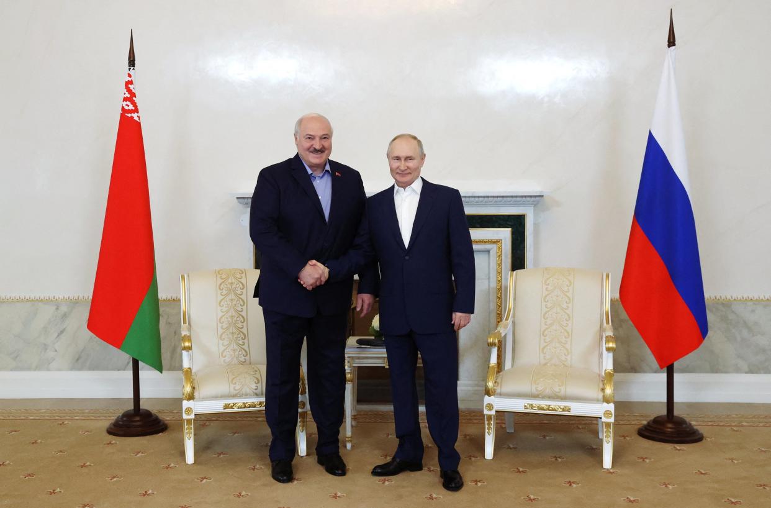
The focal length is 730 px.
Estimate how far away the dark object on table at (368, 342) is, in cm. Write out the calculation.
Opposite edges: (356, 342), (384, 342)
Actual size ≈ 17.8 cm
Size in pixels = 384 − 356 = 28 px
Depth = focal length × actual size ÷ size in pixels = 730 × 17.8 ÷ 28 = 464.1 cm
